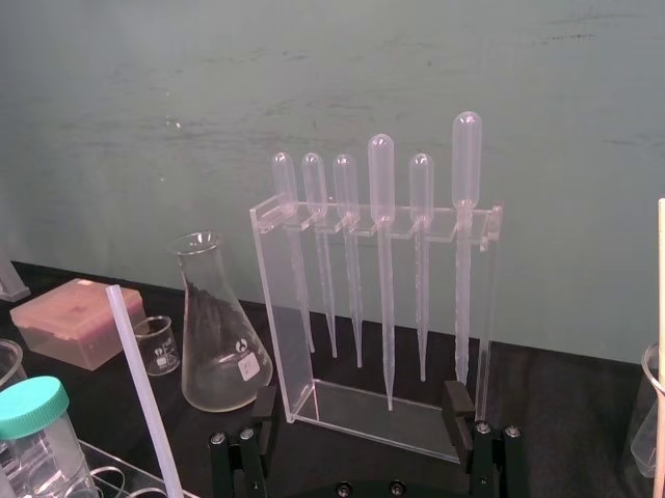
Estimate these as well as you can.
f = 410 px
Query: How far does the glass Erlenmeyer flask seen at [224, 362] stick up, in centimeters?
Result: The glass Erlenmeyer flask seen at [224, 362] rises 14.7 centimetres from the tabletop.
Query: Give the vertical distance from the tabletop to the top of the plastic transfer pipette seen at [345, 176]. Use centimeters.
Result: Measured up from the tabletop, the highest point of the plastic transfer pipette seen at [345, 176] is at 21.6 centimetres.
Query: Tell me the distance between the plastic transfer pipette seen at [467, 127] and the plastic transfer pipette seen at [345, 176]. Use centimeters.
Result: distance from the plastic transfer pipette seen at [467, 127] to the plastic transfer pipette seen at [345, 176] is roughly 7.2 centimetres
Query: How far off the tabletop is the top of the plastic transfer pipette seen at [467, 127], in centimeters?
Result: Measured up from the tabletop, the highest point of the plastic transfer pipette seen at [467, 127] is at 23.7 centimetres.
